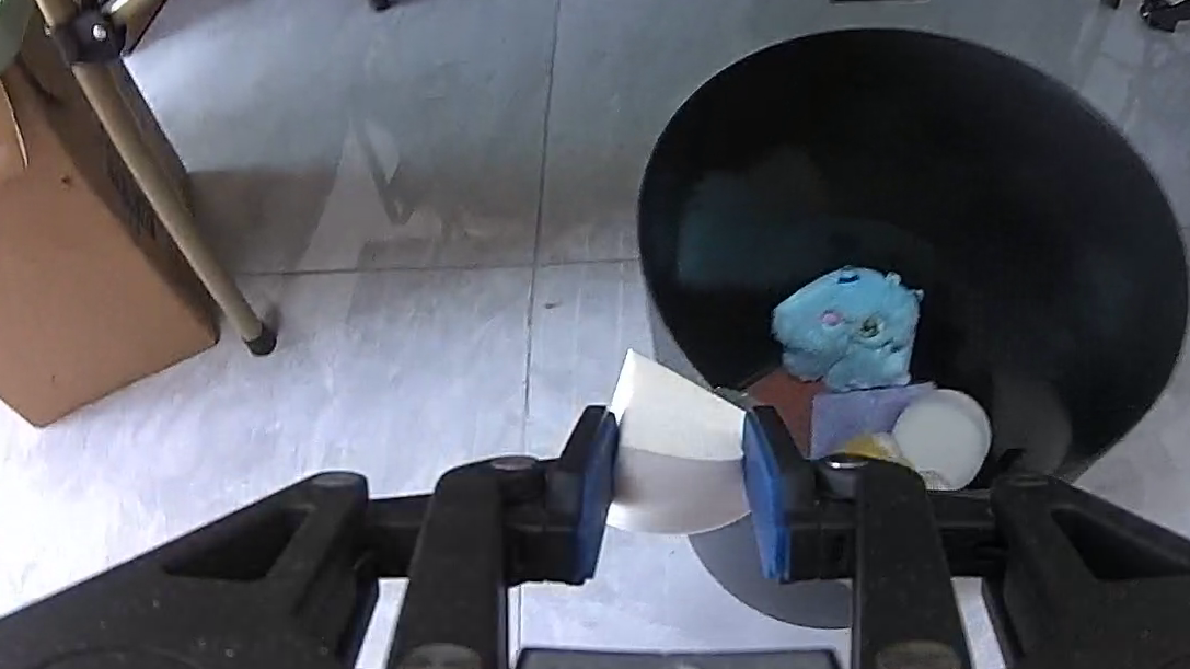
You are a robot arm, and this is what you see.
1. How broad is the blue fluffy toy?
around 8.5 cm
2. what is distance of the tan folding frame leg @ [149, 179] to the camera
around 41.4 cm
